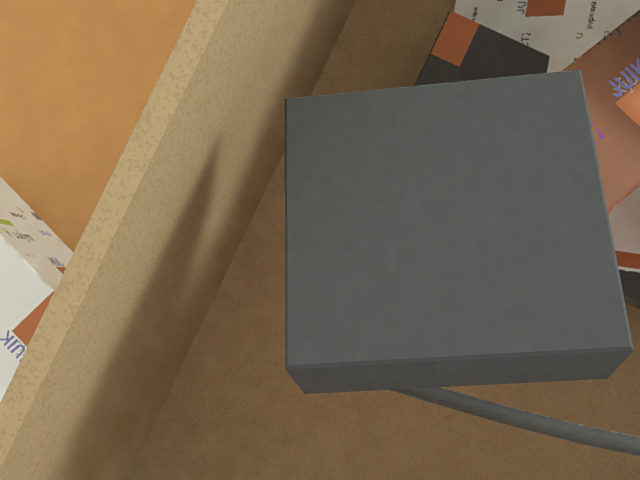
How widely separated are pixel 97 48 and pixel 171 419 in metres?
0.194

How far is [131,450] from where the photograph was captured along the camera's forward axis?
1.134 ft

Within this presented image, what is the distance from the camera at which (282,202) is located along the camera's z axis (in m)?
0.387

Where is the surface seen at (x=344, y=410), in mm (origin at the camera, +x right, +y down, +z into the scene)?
(12, 85, 380)

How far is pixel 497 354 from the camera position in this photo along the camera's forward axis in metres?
0.178

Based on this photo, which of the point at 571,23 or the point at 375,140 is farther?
the point at 571,23

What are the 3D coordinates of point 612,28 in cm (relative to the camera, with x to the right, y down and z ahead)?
(12.8, -9.2, 33.2)

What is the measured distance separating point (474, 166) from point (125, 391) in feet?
0.482

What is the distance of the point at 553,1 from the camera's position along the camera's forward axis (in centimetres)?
34.9

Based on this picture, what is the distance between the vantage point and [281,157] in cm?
38.8

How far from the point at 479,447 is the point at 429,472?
2.8 cm

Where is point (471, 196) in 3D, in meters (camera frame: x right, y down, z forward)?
(0.039, -0.011, 0.195)

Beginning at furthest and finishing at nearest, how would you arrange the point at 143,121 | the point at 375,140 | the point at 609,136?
the point at 609,136 > the point at 375,140 > the point at 143,121

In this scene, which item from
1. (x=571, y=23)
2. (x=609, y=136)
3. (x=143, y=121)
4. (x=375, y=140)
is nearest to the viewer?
(x=143, y=121)

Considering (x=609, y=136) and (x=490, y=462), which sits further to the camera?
(x=490, y=462)

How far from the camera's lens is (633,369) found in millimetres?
381

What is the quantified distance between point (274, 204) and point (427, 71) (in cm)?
10.1

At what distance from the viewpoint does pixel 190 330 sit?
35.4 centimetres

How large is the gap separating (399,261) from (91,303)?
0.246 feet

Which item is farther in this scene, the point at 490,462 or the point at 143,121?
the point at 490,462

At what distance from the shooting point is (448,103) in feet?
0.677

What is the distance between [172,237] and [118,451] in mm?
127

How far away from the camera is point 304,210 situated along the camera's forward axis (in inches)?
7.87
